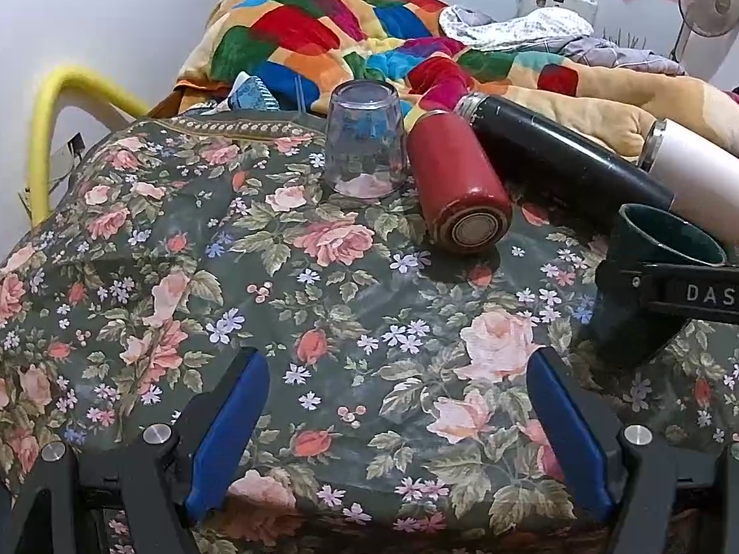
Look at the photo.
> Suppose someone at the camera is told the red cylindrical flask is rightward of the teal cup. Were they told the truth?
No.
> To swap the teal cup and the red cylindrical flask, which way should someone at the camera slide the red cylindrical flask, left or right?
Right.
